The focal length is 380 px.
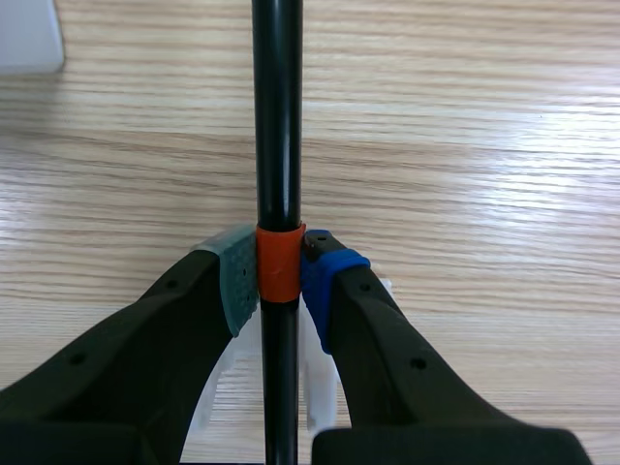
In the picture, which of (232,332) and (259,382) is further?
(259,382)

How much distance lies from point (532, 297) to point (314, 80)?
0.489ft

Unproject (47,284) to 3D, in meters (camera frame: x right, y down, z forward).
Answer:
(-0.127, 0.025, 0.177)

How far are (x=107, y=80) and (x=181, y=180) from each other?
0.045 meters

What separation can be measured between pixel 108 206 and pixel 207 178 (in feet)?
0.150

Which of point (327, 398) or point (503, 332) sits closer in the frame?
point (327, 398)

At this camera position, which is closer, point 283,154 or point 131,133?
point 283,154

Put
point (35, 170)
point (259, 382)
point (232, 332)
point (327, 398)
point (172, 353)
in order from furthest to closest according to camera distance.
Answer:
point (259, 382) > point (35, 170) > point (327, 398) > point (232, 332) > point (172, 353)

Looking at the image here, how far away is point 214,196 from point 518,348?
6.94 inches

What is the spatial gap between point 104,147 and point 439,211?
5.60 inches

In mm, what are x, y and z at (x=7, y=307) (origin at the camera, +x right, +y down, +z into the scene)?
(-150, 37, 182)

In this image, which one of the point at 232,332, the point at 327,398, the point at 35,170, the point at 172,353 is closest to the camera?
the point at 172,353

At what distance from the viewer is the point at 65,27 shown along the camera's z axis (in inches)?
5.20

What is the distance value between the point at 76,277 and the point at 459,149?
181 mm

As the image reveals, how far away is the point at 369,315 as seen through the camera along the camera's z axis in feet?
0.252

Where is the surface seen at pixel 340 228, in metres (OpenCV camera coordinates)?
(0.011, -0.001, 0.169)

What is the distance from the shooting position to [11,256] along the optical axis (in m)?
0.170

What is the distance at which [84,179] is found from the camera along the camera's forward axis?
156 millimetres

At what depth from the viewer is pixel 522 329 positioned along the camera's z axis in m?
0.197

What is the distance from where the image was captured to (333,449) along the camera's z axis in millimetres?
42

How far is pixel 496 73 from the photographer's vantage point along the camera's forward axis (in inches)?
5.62

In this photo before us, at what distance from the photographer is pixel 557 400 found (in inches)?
8.71

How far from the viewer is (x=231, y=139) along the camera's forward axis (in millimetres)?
151
